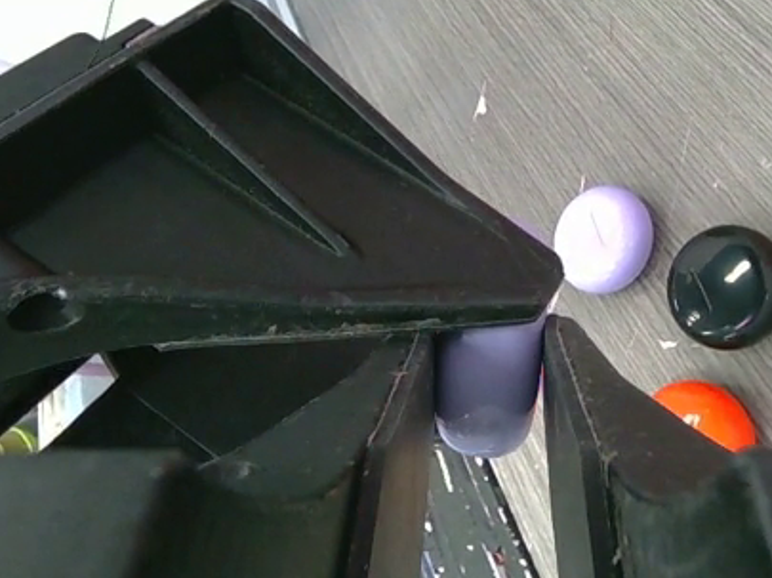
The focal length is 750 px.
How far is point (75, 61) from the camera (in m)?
0.136
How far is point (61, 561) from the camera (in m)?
0.031
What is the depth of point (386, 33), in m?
0.528
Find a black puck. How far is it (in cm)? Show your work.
Pixel: (727, 285)
Opposite edges: (697, 237), (758, 339)
Size in pixels = √((758 - 697)² + (339 - 237)²) = 119 px
Real size ≈ 4.5 cm
Depth = focal length × real size / size in pixels = 750 × 4.5 / 119 = 28.4 cm
